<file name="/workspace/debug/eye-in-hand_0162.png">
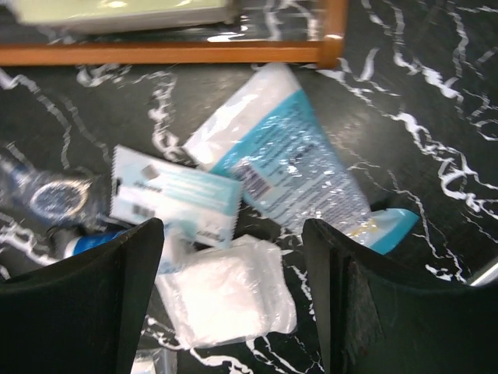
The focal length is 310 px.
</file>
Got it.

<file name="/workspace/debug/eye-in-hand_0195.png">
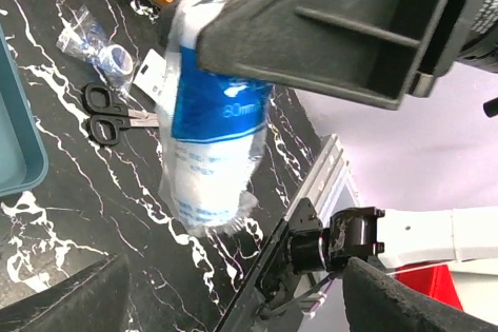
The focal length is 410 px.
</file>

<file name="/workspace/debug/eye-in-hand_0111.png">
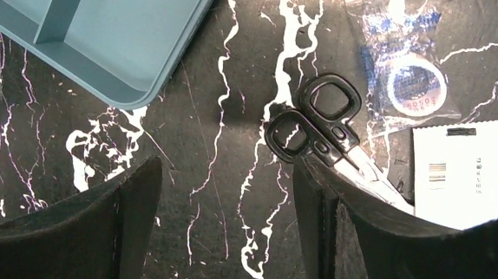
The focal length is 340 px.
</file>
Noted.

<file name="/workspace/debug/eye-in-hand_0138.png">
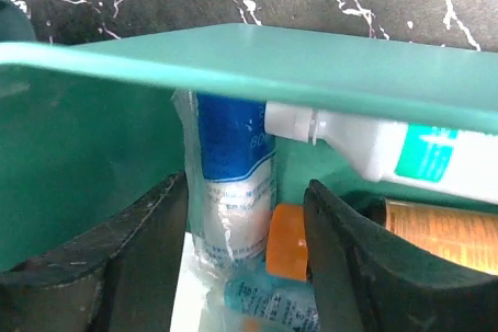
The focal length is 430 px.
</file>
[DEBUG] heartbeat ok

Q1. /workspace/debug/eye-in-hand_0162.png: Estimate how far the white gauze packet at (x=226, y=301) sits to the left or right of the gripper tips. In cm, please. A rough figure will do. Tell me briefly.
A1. 1 cm to the left.

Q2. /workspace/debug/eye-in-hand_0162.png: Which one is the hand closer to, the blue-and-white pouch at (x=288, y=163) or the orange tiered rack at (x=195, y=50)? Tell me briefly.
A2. The closer one is the blue-and-white pouch.

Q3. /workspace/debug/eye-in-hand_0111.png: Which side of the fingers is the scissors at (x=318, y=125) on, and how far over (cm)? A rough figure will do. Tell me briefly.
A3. I'd say 5 cm to the right.

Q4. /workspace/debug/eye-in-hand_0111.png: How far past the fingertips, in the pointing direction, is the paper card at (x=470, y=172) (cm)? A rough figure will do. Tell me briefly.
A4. About 2 cm along the axis.

